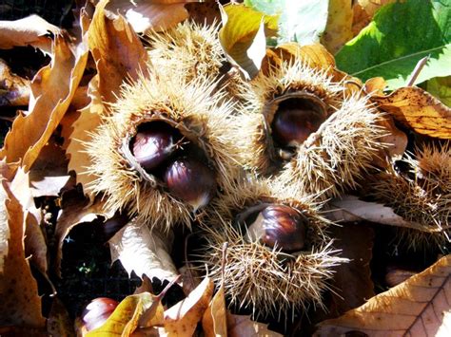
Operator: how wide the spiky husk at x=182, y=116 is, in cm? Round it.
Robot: 8 cm
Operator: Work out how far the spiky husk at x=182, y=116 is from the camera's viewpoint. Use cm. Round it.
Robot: 43 cm
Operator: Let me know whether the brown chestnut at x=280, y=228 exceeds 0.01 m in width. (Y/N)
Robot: Y
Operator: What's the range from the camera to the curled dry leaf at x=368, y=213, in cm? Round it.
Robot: 45 cm
